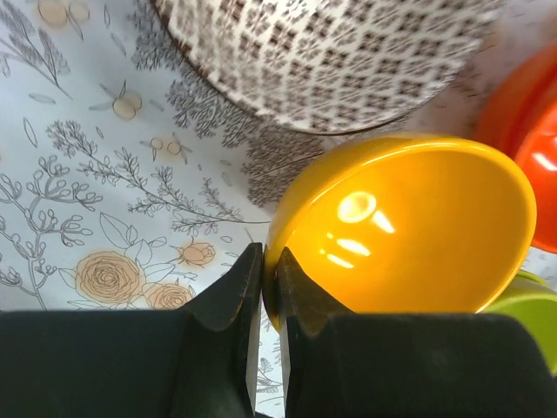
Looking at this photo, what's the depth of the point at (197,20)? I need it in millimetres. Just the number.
108
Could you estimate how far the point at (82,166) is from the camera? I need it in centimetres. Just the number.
17.8
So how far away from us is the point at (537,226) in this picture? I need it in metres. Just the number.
0.175
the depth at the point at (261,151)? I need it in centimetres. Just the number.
19.0
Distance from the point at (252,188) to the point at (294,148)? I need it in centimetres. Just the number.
3.3
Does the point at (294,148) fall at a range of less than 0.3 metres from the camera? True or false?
true
